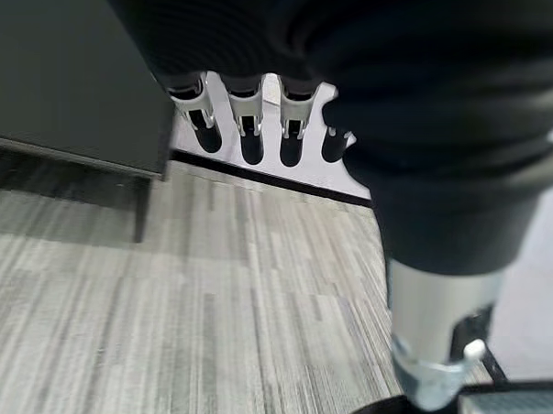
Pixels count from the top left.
- Estimate the camera's range to the surface at (288, 410).
- around 55.4 cm
- What's the depth to the surface at (59, 292)?
- around 53.7 cm
- What's the camera's distance to the surface at (190, 172)?
- around 99.1 cm
- Tell me the distance from the viewpoint to the surface at (307, 36).
- around 6.5 cm
- The surface at (112, 372) is how far from the camera?
- around 47.7 cm
- I'd like the distance from the camera to the surface at (551, 374).
- around 68.9 cm
